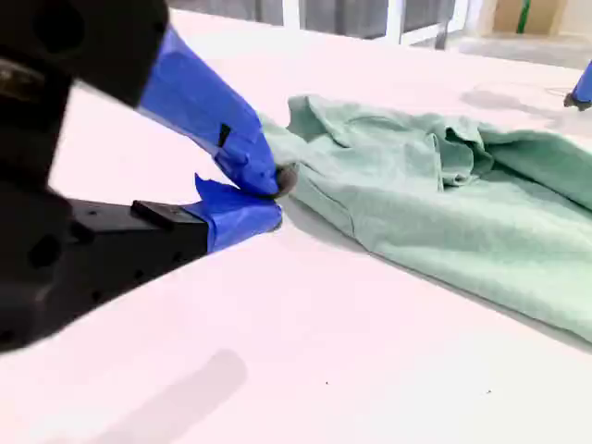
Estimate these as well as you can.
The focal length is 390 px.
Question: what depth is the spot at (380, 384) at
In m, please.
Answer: 0.14 m or so.

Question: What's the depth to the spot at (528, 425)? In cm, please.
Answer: The spot at (528, 425) sits about 13 cm away.

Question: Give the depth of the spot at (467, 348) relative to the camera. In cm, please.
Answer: Approximately 15 cm.

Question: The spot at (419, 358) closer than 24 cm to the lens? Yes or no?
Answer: yes

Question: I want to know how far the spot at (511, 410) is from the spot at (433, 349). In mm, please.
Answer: I'd say 31 mm.

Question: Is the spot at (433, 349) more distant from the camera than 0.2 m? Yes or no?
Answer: no

